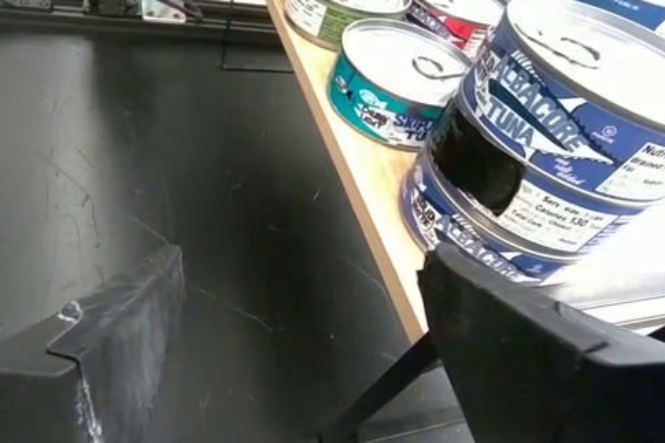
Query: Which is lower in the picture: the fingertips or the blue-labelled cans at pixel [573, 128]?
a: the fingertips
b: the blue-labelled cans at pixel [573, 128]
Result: a
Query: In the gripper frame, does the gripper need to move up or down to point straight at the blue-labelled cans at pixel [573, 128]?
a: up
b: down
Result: a
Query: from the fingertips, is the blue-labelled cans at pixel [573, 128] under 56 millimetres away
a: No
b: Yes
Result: a
